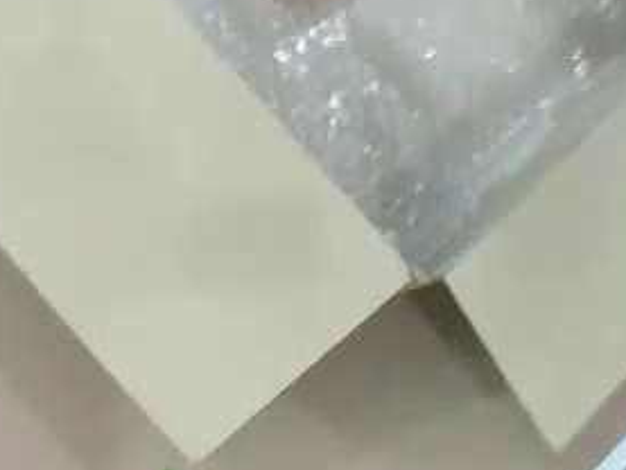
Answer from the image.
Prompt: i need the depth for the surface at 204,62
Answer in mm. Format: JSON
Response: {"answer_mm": 333}

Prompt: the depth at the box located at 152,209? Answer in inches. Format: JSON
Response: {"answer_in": 13.5}

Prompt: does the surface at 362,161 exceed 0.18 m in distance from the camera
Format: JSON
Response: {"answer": true}

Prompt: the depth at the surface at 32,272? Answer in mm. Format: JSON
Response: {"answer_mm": 353}

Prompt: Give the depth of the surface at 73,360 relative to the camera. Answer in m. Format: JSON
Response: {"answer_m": 0.409}

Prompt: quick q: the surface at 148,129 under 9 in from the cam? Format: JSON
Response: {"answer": false}

